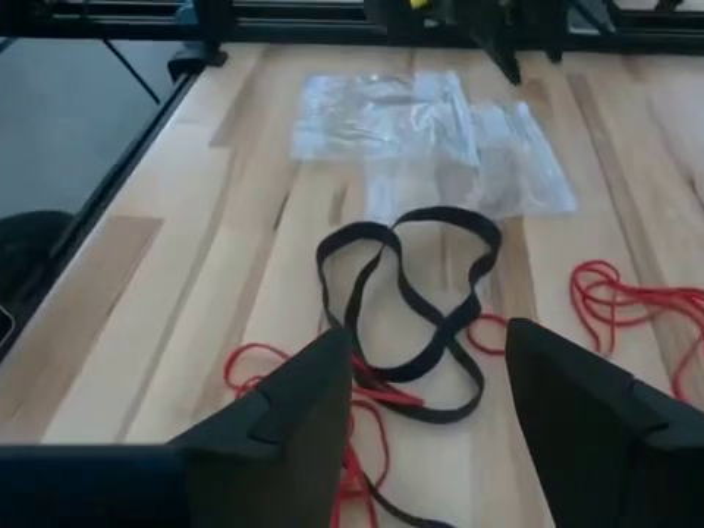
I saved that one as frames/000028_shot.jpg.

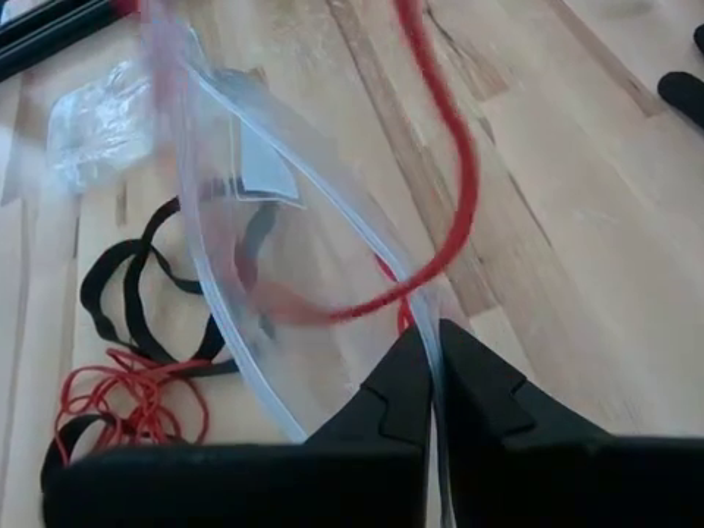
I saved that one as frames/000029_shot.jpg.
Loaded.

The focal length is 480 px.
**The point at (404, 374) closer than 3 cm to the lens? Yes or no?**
no

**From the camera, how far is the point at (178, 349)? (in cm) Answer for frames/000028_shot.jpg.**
29.1

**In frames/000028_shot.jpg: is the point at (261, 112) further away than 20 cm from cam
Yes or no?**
yes

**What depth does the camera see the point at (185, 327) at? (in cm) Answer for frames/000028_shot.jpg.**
30.2

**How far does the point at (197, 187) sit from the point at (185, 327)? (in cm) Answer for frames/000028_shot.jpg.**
13.9

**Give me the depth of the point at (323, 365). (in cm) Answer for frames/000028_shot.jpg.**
8.0

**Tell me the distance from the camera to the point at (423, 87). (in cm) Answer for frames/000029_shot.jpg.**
32.9

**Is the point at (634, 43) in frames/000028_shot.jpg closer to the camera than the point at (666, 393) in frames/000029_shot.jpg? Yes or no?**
no

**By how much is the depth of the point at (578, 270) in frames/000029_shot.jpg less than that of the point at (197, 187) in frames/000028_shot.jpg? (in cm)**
16.1

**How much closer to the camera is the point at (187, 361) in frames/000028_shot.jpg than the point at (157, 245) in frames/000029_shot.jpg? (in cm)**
6.2

